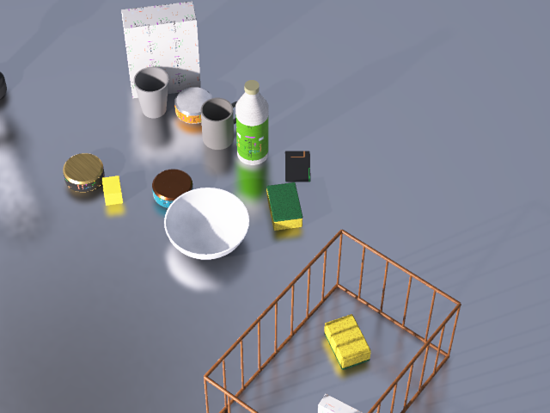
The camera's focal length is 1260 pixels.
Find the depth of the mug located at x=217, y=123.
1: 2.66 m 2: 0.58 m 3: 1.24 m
1
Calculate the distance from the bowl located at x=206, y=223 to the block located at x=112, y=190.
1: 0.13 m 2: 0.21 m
2
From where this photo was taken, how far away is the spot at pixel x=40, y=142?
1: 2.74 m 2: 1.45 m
1
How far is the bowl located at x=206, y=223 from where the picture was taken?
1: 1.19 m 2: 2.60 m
2
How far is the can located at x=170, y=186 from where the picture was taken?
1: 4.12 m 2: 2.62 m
2
